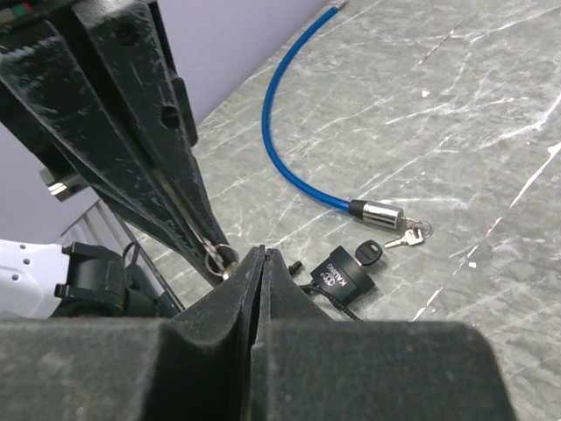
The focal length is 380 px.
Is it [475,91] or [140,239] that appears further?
[140,239]

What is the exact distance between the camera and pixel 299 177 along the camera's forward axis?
0.533m

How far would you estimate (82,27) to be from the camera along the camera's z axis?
0.405ft

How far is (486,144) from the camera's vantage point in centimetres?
44.6

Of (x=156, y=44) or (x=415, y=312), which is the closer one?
(x=156, y=44)

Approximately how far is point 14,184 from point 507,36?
0.759 meters

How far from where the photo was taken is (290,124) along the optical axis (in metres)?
0.599

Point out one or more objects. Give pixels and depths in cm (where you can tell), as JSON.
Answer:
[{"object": "lock", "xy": [344, 274], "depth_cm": 40.1}, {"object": "blue cable", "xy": [266, 132]}, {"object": "black-headed key", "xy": [369, 252], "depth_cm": 41.1}]

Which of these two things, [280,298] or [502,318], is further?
[502,318]

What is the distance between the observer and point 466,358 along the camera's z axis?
0.032 metres

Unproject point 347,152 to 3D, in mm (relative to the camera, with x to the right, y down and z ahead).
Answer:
(92, -80, 524)

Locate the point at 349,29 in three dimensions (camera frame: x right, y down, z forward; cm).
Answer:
(12.2, -32.1, 67.1)

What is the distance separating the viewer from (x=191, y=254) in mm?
164

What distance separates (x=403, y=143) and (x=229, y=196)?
0.256m

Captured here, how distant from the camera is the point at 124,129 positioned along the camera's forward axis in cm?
14.2

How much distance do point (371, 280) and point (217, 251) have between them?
0.261 meters

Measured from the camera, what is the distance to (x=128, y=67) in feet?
0.424

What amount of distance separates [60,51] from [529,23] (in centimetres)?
61.1
